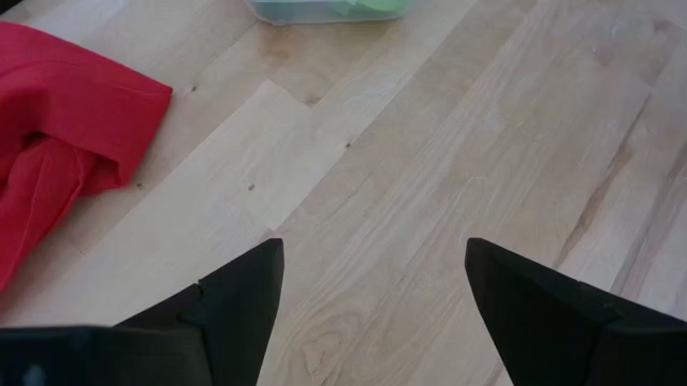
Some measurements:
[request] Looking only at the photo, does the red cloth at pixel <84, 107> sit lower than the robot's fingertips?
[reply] no
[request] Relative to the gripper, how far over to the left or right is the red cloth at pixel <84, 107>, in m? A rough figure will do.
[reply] 0.19m left
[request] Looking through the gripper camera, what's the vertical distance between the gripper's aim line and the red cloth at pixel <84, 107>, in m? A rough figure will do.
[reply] 0.03m up
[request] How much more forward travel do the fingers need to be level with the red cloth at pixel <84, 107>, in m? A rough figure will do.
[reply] 0.14m
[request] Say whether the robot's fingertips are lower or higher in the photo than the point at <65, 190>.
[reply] lower
